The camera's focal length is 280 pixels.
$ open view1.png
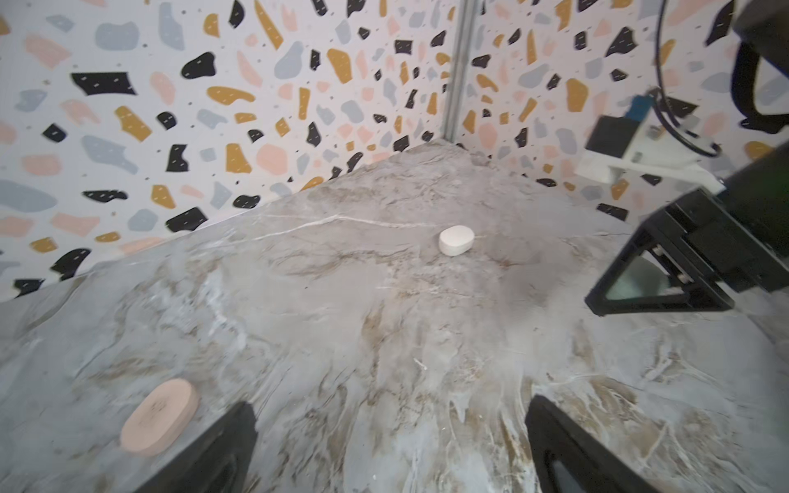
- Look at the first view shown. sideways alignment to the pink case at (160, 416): left: 20.2 cm
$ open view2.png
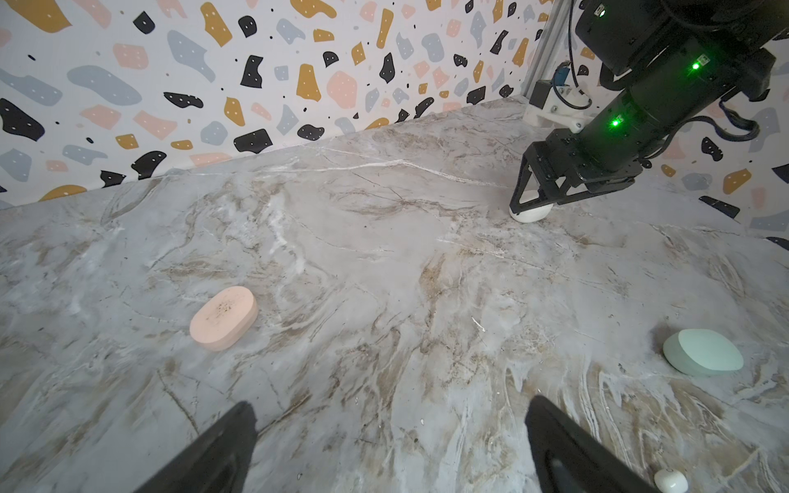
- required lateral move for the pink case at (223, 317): left
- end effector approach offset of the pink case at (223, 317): 14.4 cm
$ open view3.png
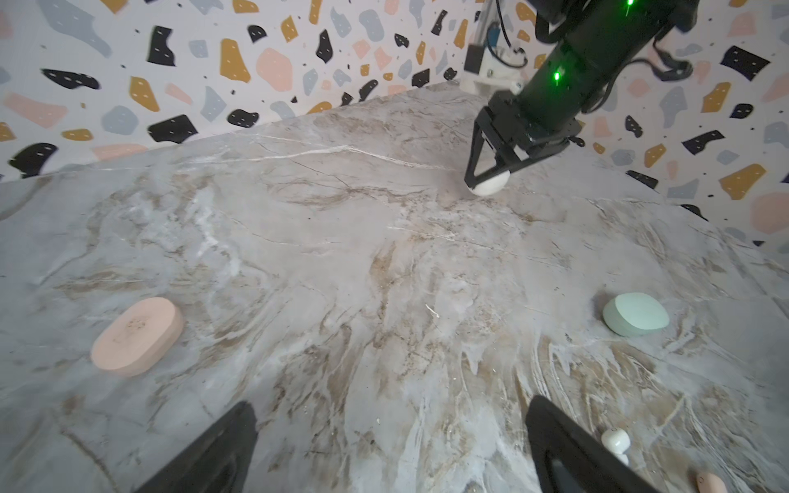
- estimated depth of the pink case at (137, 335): 21.3 cm
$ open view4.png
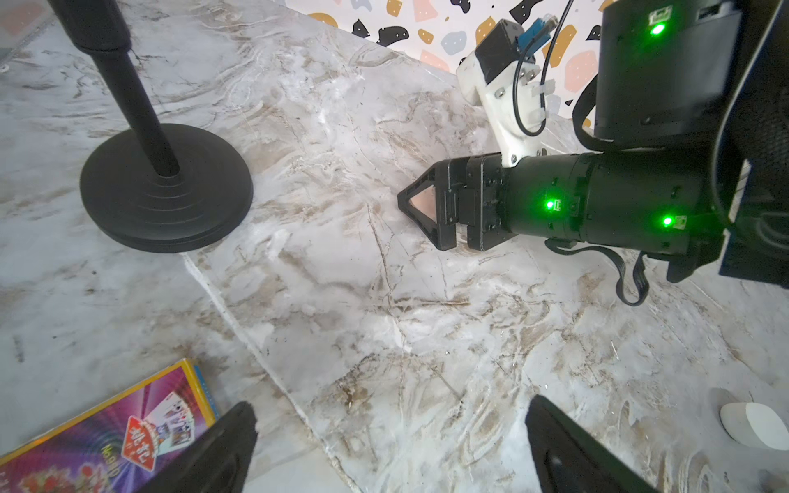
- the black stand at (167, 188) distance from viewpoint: 21.5 cm
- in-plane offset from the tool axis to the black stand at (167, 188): left: 17.1 cm, up: 3.8 cm
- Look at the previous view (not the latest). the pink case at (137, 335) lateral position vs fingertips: left: 19.4 cm
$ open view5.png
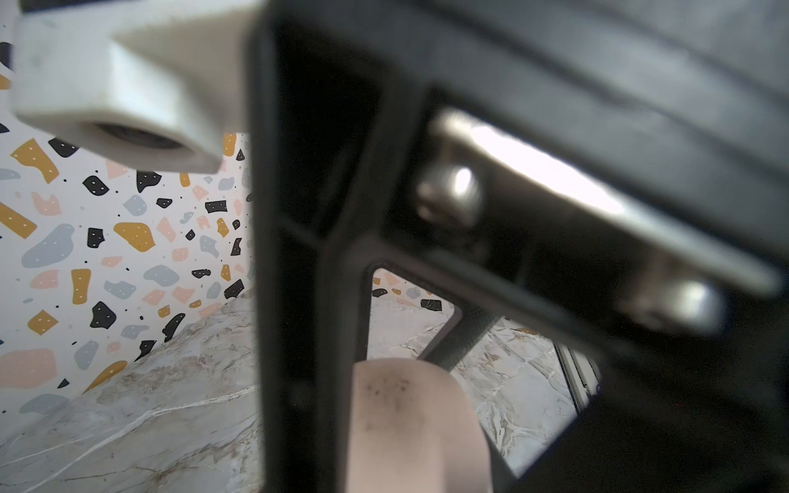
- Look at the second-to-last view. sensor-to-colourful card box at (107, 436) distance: 14.8 cm
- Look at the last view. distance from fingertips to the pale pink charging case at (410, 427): 2.6 cm
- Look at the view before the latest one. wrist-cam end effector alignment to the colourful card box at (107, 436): left: 15.1 cm, down: 5.8 cm
